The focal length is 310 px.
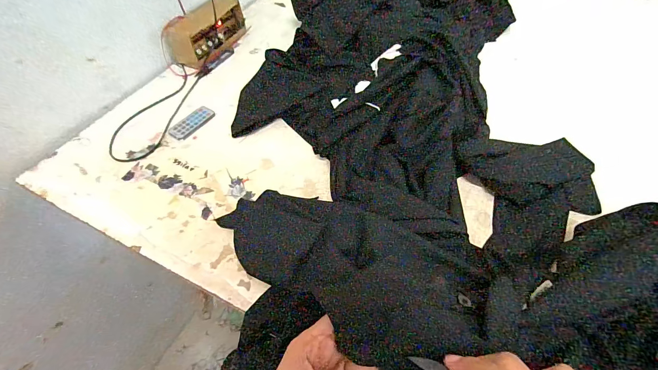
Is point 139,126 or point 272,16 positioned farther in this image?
point 272,16

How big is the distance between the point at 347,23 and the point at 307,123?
0.777ft

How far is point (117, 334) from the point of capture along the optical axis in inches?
36.10

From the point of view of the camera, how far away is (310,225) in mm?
429

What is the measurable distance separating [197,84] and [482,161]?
0.57m

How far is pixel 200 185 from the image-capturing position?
0.49 m

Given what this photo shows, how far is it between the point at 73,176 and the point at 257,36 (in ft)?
1.57

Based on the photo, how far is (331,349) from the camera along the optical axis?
0.21 metres

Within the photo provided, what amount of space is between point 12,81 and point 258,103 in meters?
0.37

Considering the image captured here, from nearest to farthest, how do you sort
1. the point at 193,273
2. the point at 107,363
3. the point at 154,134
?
the point at 193,273 → the point at 154,134 → the point at 107,363

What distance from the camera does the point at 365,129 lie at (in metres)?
0.48

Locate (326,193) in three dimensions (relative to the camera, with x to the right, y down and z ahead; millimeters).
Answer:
(-4, 13, 472)

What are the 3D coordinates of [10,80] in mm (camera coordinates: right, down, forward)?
(-490, -160, 479)

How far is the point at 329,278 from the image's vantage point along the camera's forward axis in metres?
0.40

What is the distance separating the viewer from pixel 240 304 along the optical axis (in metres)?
0.38

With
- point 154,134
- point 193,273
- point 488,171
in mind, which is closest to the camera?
point 193,273

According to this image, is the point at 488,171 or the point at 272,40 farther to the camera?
the point at 272,40

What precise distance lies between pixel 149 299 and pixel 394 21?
104.2cm

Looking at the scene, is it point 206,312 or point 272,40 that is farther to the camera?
point 206,312

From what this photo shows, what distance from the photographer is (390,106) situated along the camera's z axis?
0.48 meters

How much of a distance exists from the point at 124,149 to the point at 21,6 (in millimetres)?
240

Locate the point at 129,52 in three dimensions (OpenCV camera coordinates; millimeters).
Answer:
(-398, -265, 622)

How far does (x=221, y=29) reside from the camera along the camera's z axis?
0.71m
